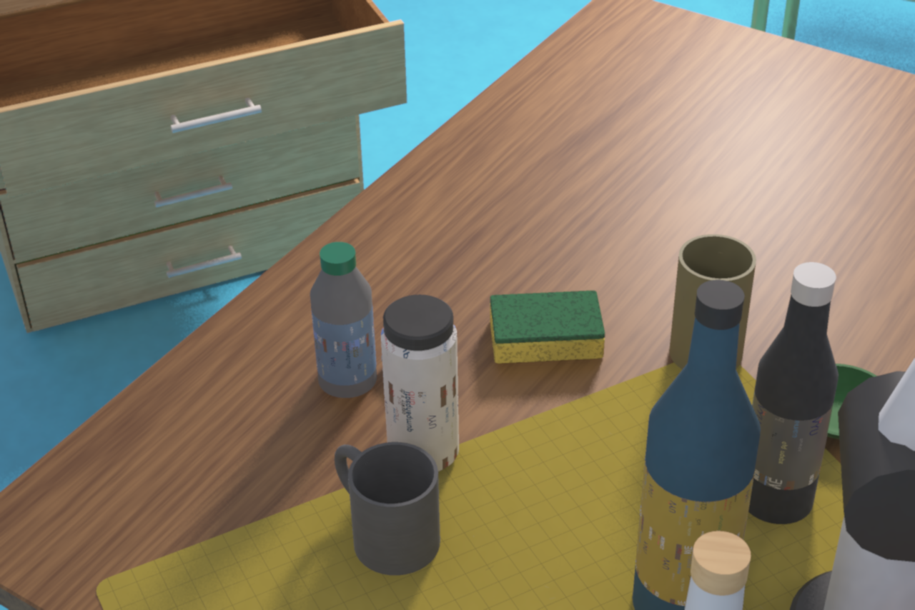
1. Give the depth of the mug @ <392, 526> relative to the camera. I need it in meters.
1.1
2. which one is more distant the point at <525, 301> or the bottle @ <795, 401>
point at <525, 301>
3. Check whether the distance from the camera to the jar @ <421, 376> is below 0.9m. Reply YES or NO.
NO
